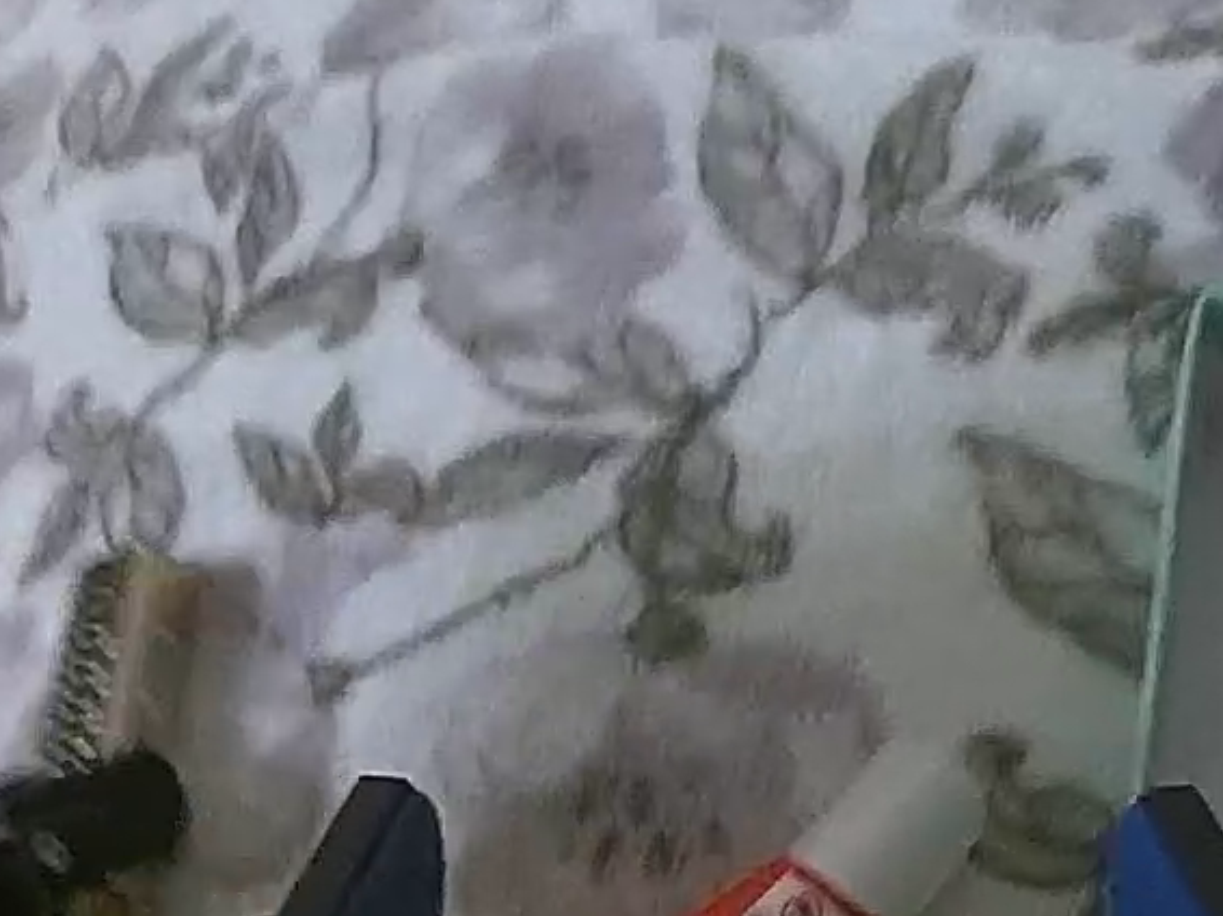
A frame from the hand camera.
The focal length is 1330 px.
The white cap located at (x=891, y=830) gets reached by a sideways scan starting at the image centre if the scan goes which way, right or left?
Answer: right
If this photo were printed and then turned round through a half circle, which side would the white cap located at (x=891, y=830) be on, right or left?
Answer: left
